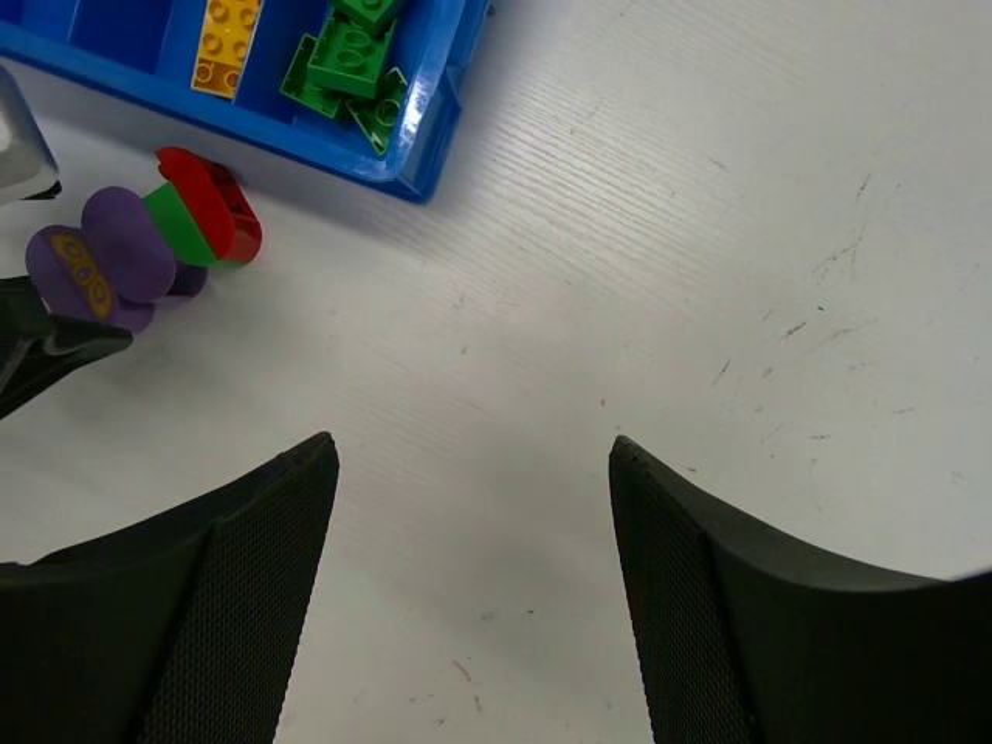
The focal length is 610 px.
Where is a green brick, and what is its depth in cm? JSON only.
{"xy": [349, 58], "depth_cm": 29.3}
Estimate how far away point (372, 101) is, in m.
0.303
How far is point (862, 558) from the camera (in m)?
0.336
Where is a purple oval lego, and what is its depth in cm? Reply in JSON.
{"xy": [132, 254], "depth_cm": 31.6}
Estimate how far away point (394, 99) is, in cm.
29.8
